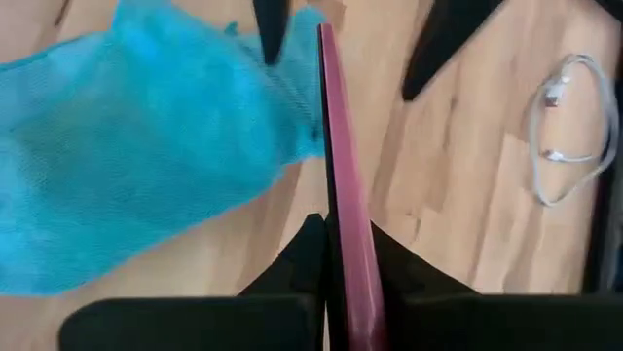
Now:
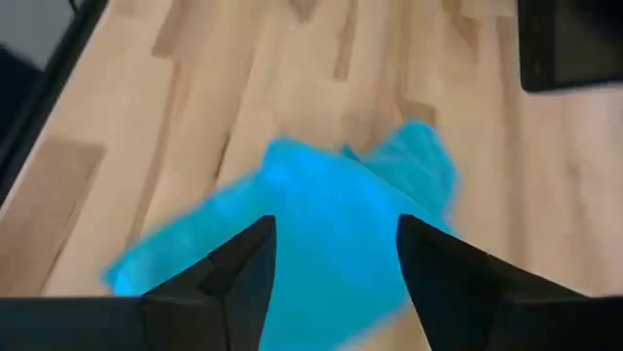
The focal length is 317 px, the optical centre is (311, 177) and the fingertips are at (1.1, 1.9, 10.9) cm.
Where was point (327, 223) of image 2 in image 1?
[190, 103]
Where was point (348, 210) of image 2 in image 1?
[214, 92]
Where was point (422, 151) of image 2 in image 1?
[312, 50]
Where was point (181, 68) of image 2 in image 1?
out of view
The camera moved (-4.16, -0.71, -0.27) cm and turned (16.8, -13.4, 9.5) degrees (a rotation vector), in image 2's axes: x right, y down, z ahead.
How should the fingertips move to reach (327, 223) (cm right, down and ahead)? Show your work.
Same point in image 1: (190, 103)
Lens distortion: small
Corrected for the turn = (190, 103) rotated by (-16.8, 13.4, -9.5) degrees = (269, 212)
Disparity in x = 269 - 327 = -58 px
Pixels from centre = 269 - 311 = -42 px
Depth = (focal length * move right - pixels from centre * move ahead) / disparity = (317 * (-4.16) - (-42) * (-0.27)) / (-58) = (-1318.72 - 11.34) / (-58) = -1330.06 / (-58) = 22.9 cm
Right of the camera = (x - centre x) * depth / focal length = (327 - 311) * 22.9 / 317 = 1.2 cm
Down from the camera = (y - centre y) * depth / focal length = (223 - 177) * 22.9 / 317 = 3.3 cm
Offset = (right, down, depth) - fingertips = (1.2, 3.3, 22.9) - (1.1, 1.9, 10.9) = (0.1, 1.4, 12.0) cm
Would closing now pinch that exact spot? no
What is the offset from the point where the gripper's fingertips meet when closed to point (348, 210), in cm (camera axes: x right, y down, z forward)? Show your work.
Same point in image 1: (214, 92)
Lens distortion: small
Corrected for the turn = (214, 92) rotated by (-16.8, 13.4, -9.5) degrees = (288, 198)
Disparity in x = 288 - 348 = -60 px
Pixels from centre = 288 - 311 = -23 px
Depth = (focal length * move right - pixels from centre * move ahead) / disparity = (317 * (-4.16) - (-23) * (-0.27)) / (-60) = (-1318.72 - 6.21) / (-60) = -1324.93 / (-60) = 22.1 cm
Right of the camera = (x - centre x) * depth / focal length = (348 - 311) * 22.1 / 317 = 2.6 cm
Down from the camera = (y - centre y) * depth / focal length = (210 - 177) * 22.1 / 317 = 2.3 cm
Offset = (right, down, depth) - fingertips = (2.6, 2.3, 22.1) - (1.1, 1.9, 10.9) = (1.5, 0.4, 11.2) cm
Would closing now pinch that exact spot? no
